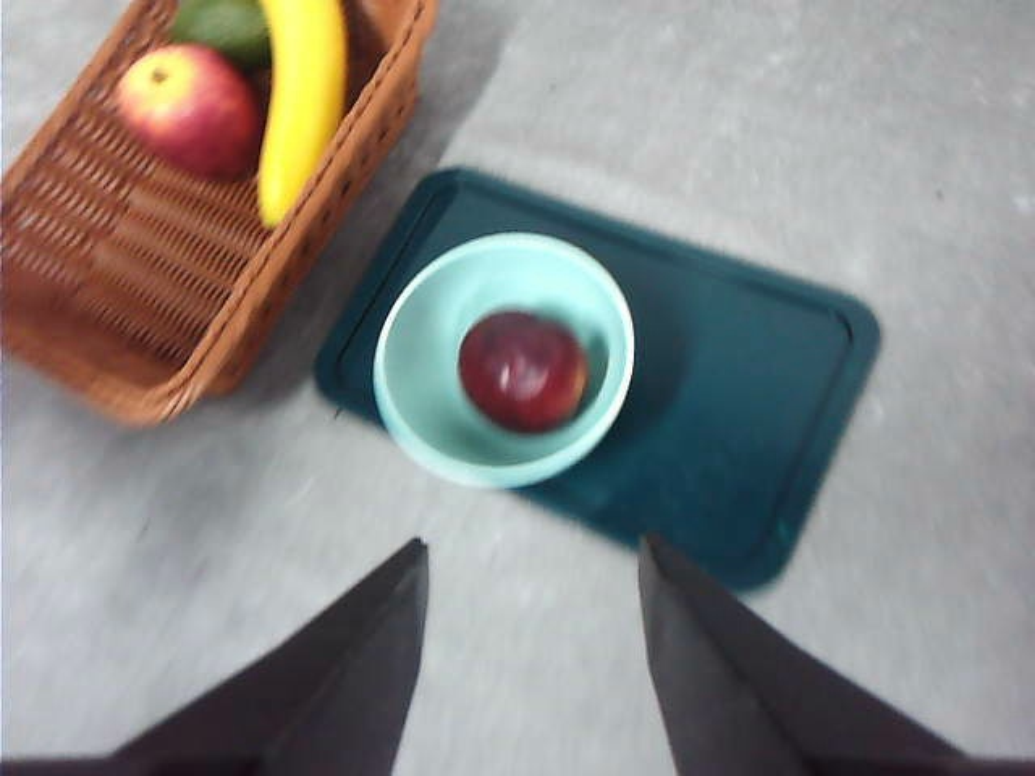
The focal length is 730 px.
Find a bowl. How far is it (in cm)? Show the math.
Position in the image: (422, 379)
Edges: (456, 483), (554, 238)
Span in the image = sqrt((554 - 456)^2 + (483 - 238)^2) = 264 px
Physical span: about 12.2 cm
Distance from the camera = focal length * physical span / span in the image = 730 * 12.2 / 264 = 33.7 cm
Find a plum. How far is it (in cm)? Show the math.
Position in the image: (523, 369)
Edges: (462, 347), (582, 395)
Span in the image = sqrt((582 - 462)^2 + (395 - 347)^2) = 129 px
Physical span: about 6.0 cm
Distance from the camera = focal length * physical span / span in the image = 730 * 6.0 / 129 = 34.0 cm
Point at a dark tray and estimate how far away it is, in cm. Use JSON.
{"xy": [760, 419], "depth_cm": 35.6}
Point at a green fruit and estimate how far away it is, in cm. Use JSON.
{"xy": [227, 25], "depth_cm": 42.2}
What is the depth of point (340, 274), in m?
0.432
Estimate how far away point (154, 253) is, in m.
0.452
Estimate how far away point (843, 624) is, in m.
0.324
